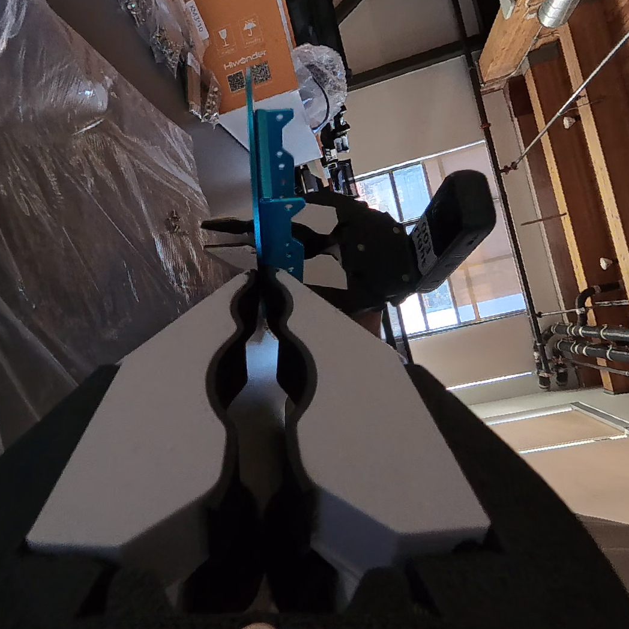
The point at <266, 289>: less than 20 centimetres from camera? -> Yes.
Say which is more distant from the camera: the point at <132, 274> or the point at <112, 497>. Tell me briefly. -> The point at <132, 274>.
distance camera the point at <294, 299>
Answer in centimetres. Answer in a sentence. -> The camera is 11.6 centimetres from the point at <294, 299>.
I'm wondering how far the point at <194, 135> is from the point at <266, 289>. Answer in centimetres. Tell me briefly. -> 31.2 centimetres
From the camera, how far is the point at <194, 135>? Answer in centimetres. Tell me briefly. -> Looks like 39.1 centimetres.
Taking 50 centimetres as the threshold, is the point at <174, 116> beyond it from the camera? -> No.
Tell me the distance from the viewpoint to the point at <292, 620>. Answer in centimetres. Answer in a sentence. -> The depth is 5.3 centimetres.
